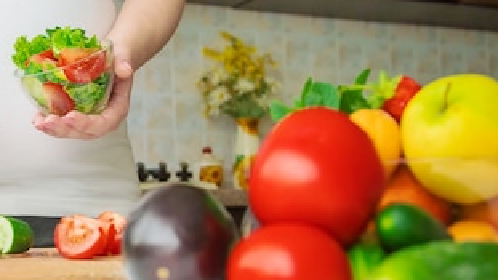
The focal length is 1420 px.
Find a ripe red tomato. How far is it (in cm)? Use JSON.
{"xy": [317, 175], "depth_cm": 88.6}
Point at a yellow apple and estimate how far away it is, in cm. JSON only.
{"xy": [466, 138], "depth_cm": 90.7}
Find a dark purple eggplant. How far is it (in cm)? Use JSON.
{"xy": [180, 245], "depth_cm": 92.3}
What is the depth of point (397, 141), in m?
0.950
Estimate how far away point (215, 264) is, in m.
0.929
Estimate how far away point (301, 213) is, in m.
0.894
